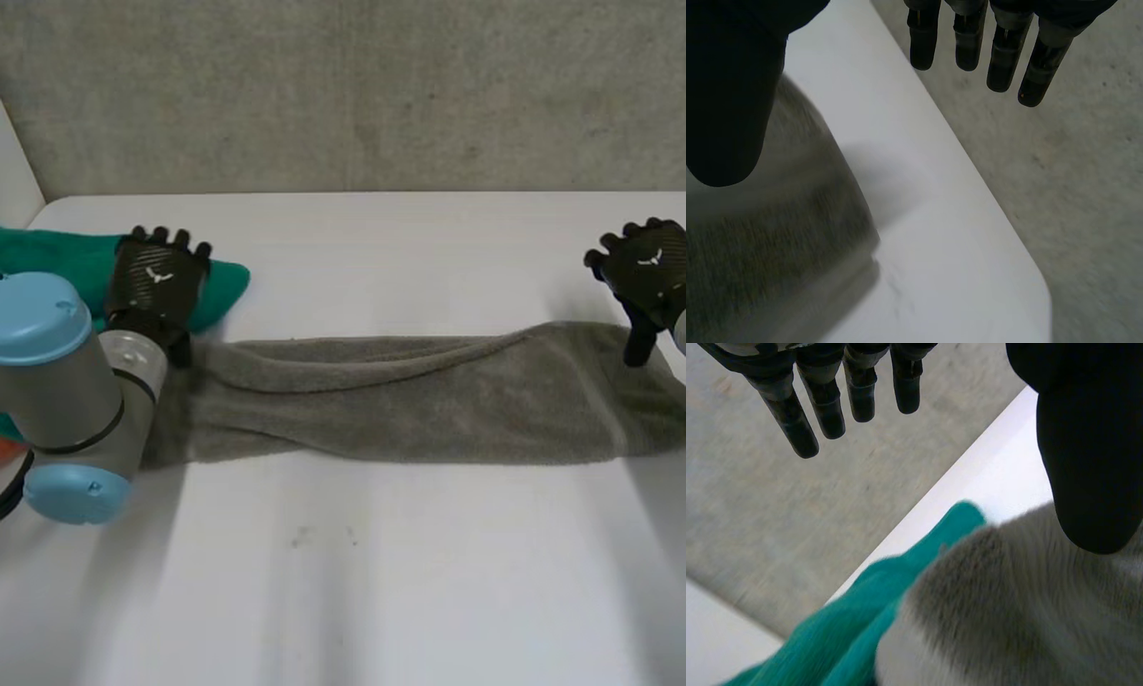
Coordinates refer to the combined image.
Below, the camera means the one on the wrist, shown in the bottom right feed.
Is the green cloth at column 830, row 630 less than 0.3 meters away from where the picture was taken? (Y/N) Y
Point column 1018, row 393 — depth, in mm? 627 millimeters
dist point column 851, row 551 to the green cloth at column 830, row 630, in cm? 41.9 centimeters
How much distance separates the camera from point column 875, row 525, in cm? 60.1 centimeters
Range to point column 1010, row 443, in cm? 42.9 centimeters
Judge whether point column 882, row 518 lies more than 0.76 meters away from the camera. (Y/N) N
